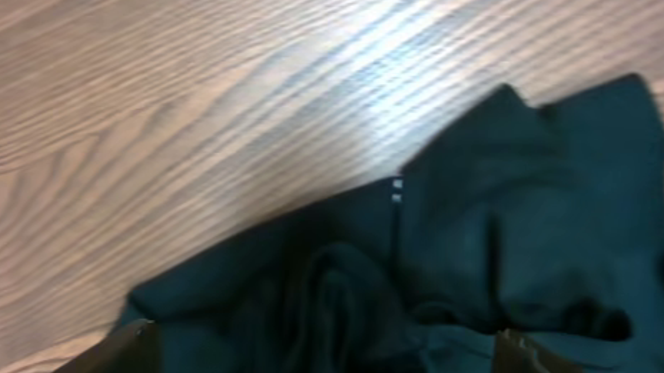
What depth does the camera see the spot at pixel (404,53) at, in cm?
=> 30.3 centimetres
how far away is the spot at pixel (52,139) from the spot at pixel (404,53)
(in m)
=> 0.245 metres
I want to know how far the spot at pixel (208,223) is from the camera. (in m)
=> 0.317 metres
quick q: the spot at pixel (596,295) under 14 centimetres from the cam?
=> no
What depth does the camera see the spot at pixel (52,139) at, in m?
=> 0.314 metres
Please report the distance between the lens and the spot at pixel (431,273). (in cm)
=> 30.9 centimetres
